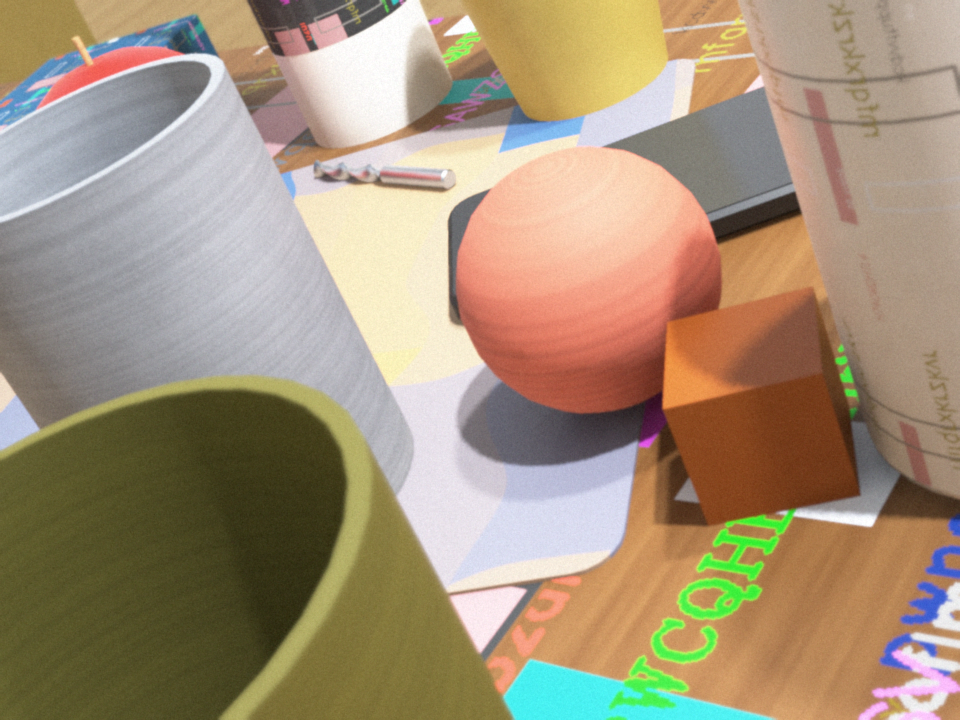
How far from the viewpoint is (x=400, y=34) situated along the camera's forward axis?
0.520 meters

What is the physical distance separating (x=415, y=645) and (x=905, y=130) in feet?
0.364

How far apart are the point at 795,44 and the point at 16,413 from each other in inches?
12.34

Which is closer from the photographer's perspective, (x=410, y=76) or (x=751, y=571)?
(x=751, y=571)

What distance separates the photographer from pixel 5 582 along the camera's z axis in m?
0.204

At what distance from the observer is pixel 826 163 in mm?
224

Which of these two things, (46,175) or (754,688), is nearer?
(754,688)

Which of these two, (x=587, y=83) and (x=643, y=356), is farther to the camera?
(x=587, y=83)

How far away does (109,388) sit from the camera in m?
0.284

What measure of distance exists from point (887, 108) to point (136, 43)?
19.19 inches

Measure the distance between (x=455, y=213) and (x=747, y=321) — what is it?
0.540 feet

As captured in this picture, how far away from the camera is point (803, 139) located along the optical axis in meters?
0.226

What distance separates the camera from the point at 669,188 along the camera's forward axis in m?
0.295

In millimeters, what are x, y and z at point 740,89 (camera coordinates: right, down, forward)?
(83, -86, 442)

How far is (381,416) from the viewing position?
1.062ft

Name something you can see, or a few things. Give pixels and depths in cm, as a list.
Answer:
- ball [584, 277]: 28.2 cm

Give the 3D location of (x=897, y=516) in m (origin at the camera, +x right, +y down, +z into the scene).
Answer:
(0.078, 0.029, 0.259)

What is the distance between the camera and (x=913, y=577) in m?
0.245
